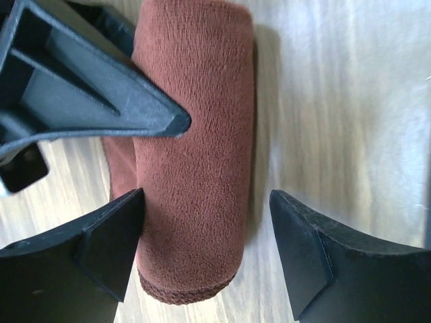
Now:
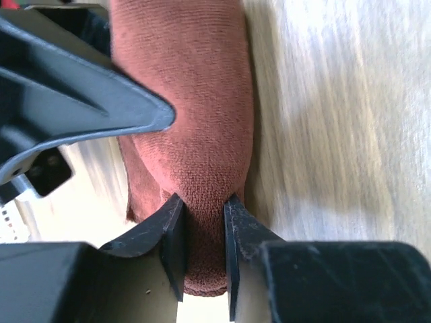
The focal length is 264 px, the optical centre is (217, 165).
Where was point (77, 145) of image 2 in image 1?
[62, 141]
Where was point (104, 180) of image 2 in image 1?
[88, 179]
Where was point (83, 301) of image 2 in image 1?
on the gripper
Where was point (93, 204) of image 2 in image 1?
[72, 203]
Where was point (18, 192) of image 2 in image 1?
out of view
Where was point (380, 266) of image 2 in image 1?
on the gripper
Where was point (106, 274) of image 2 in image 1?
on the gripper
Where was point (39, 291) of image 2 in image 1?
on the gripper
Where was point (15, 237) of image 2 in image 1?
out of view
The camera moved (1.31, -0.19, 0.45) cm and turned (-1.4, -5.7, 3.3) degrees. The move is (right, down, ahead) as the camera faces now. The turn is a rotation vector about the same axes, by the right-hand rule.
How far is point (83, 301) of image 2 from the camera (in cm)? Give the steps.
In image 1: it moves with the camera, so can't triangulate
Depth by eye ≈ 4.0 cm
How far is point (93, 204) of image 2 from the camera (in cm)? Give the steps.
In image 1: (72, 203)
Lens distortion: small
With the camera's turn undone = (72, 203) rotated by (1.4, 5.7, -3.3) degrees = (107, 202)
Parallax in x = 107 − 93 = 14 px
Pixels from centre = 107 − 217 = -110 px
Depth = (focal length × move right − pixels from centre × move ahead) / parallax = (264 × 1.31 − (-110) × 0.45) / 14 = (345.84 − (-49.5)) / 14 = 395.34 / 14 = 28.2 cm
